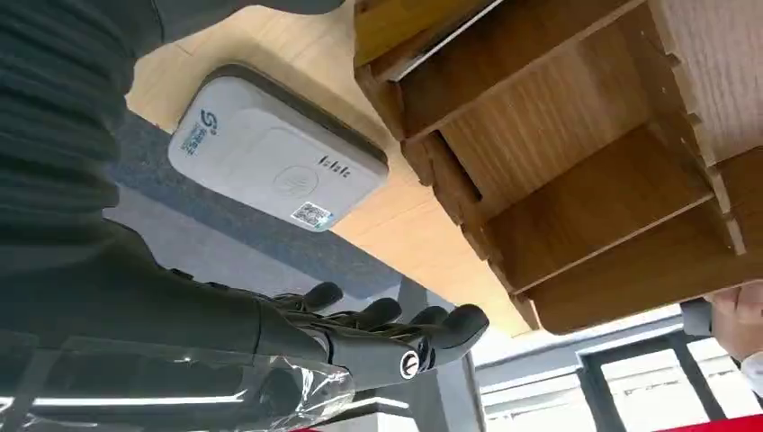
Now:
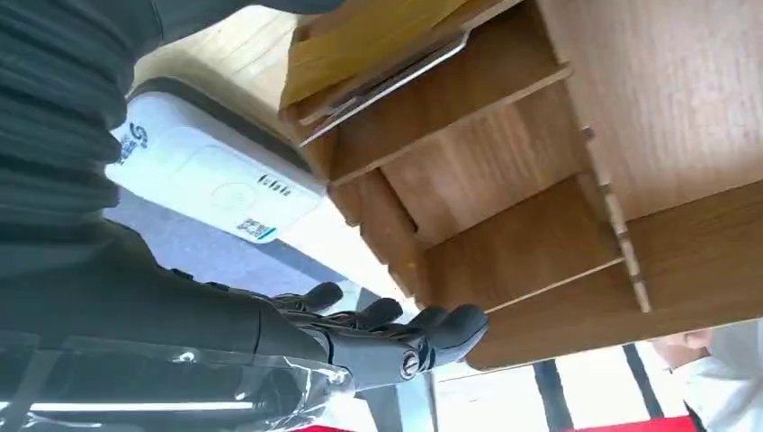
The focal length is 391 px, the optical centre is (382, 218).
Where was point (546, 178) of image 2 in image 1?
[613, 130]
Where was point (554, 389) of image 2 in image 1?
[604, 398]
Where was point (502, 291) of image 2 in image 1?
[579, 245]
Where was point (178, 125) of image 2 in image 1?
[246, 108]
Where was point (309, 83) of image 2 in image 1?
[382, 41]
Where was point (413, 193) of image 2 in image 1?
[476, 158]
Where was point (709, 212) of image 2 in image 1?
out of view
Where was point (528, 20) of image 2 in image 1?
out of view
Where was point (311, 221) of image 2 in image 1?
[364, 210]
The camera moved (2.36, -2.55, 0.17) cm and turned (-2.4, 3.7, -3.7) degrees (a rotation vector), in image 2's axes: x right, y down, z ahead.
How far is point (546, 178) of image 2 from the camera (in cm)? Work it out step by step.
Match in image 1: (613, 130)
Lens distortion: small
Without the rotation = (613, 130) rotated by (2.4, -3.7, 3.7) degrees = (588, 130)
Disparity in y = 130 − 178 = -48 px
Pixels from centre = 130 − 218 = -88 px
Depth = (focal length × move down − pixels from centre × move ahead) / disparity = (391 × (-2.55) − (-88) × 0.17) / (-48) = (-997.05 − (-14.96)) / (-48) = -982.09 / (-48) = 20.5 cm
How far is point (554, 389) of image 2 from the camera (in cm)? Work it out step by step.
Match in image 1: (604, 398)
Lens distortion: small
Without the rotation = (604, 398) rotated by (2.4, -3.7, 3.7) degrees = (557, 385)
Disparity in y = 385 − 389 = -4 px, too small to triangulate
Depth ≈ 322.9 cm
